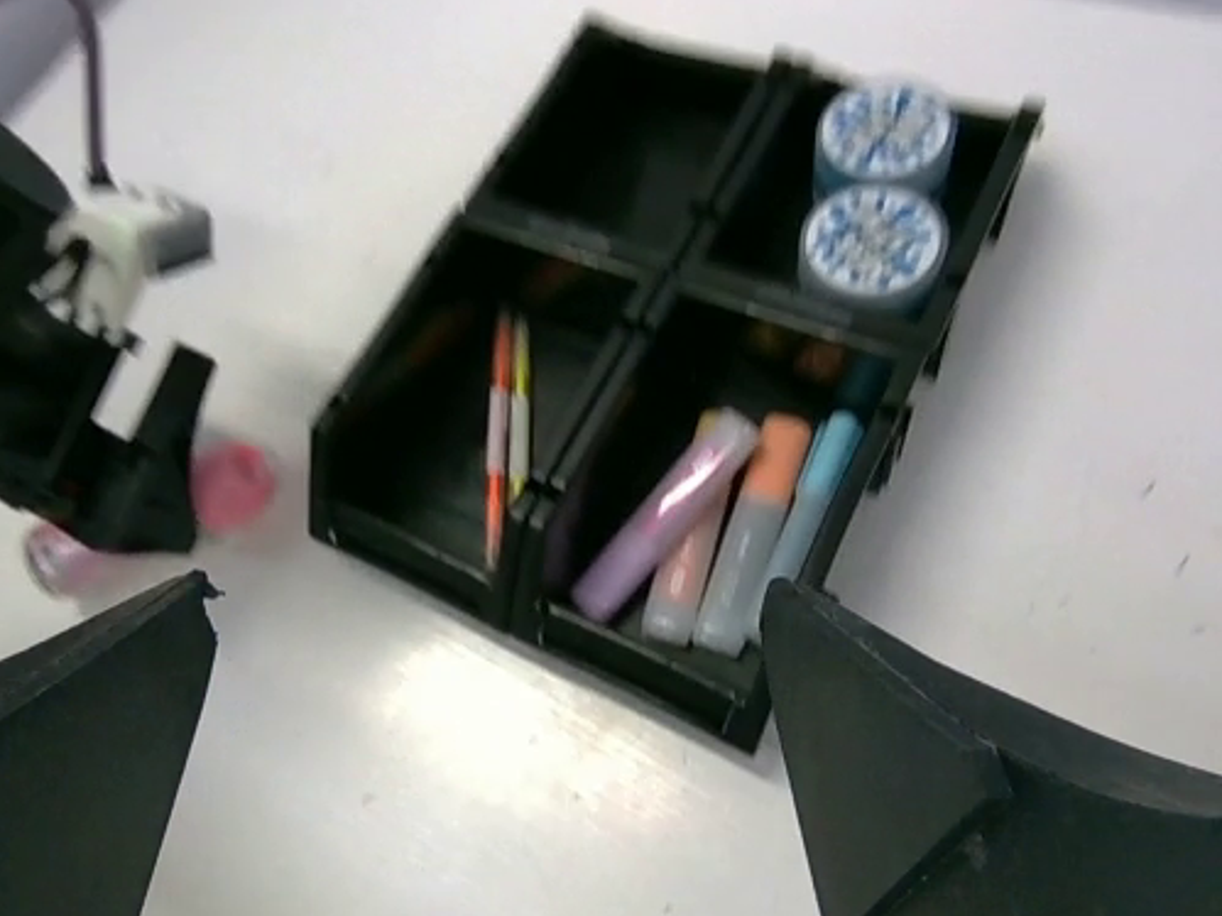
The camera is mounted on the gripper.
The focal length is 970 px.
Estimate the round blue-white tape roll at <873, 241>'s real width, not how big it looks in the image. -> 62 mm.
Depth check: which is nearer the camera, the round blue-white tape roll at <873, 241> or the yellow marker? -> The round blue-white tape roll.
